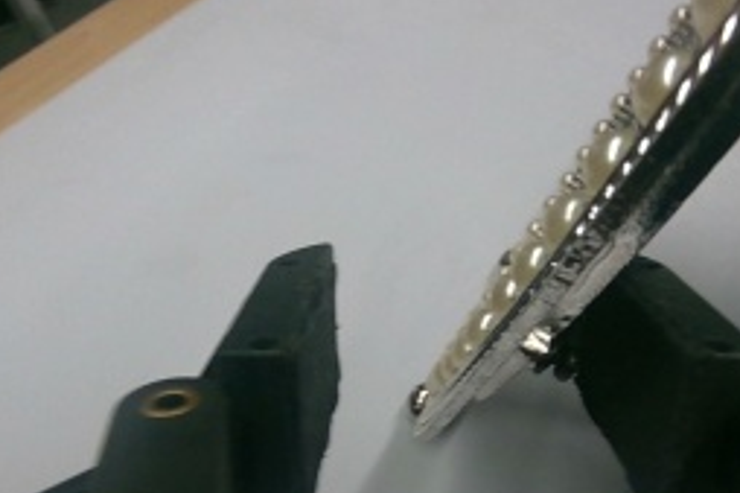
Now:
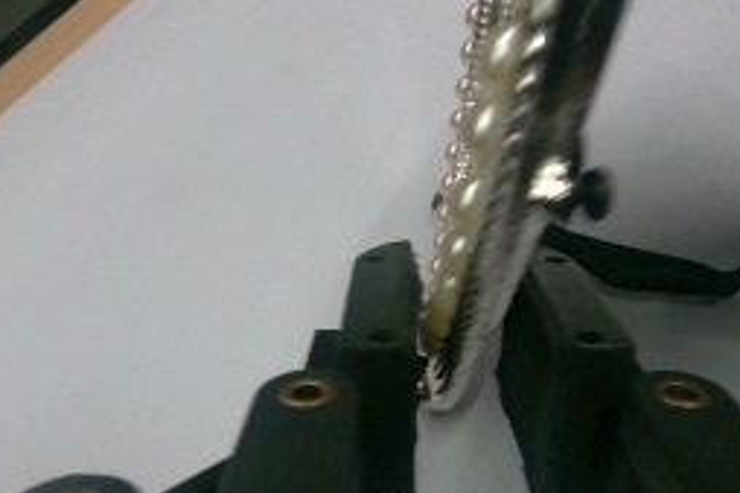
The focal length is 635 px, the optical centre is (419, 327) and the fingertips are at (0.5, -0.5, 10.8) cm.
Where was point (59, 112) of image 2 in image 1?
[40, 159]
